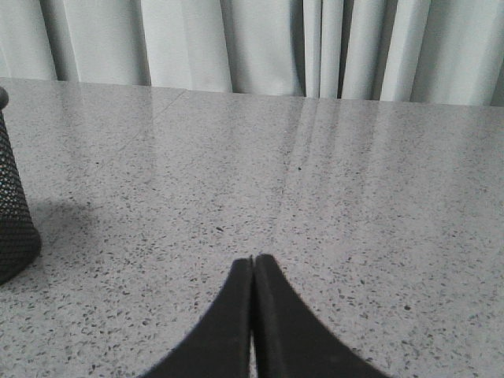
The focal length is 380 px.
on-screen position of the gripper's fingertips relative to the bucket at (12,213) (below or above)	below
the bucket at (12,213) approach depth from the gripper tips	0.102m
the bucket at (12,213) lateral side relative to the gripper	left
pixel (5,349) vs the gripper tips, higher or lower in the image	lower
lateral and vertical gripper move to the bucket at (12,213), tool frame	left by 0.136m, then down by 0.023m
